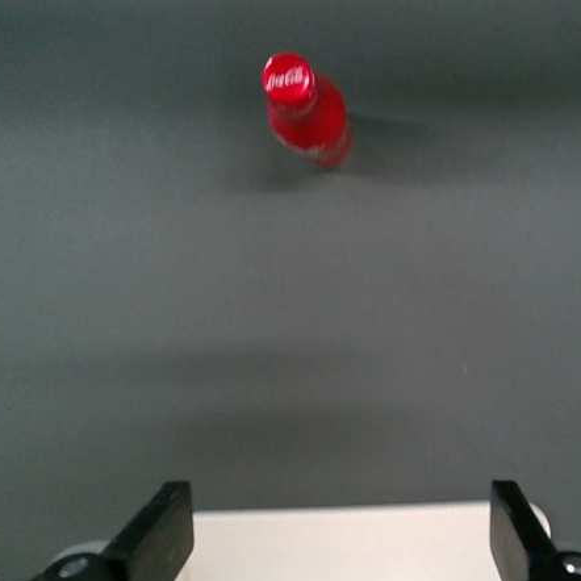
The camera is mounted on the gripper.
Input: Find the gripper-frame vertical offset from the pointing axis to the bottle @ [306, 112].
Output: The up/down offset of the bottle @ [306, 112] from the tool axis, in the end effector's frame, is 154 millimetres up.
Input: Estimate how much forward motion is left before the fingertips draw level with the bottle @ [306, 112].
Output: The gripper's remaining advance to be level with the bottle @ [306, 112] is 163 millimetres.
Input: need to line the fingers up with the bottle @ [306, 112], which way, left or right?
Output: To center on the bottle @ [306, 112], the arm must translate left.
